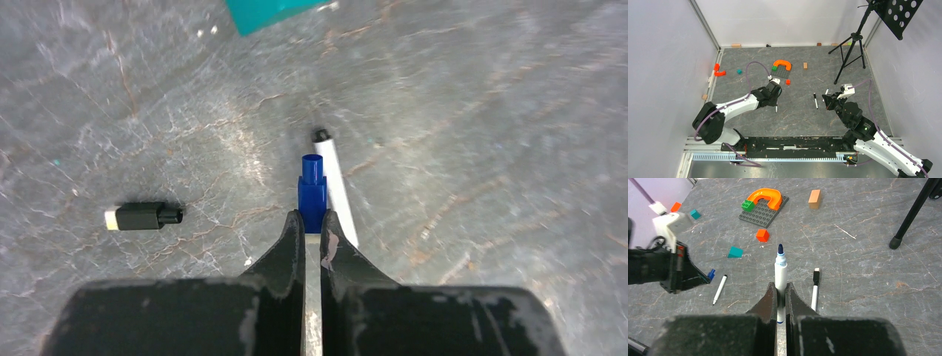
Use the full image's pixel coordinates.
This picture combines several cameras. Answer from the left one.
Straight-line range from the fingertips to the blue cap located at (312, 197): 0.018 meters.
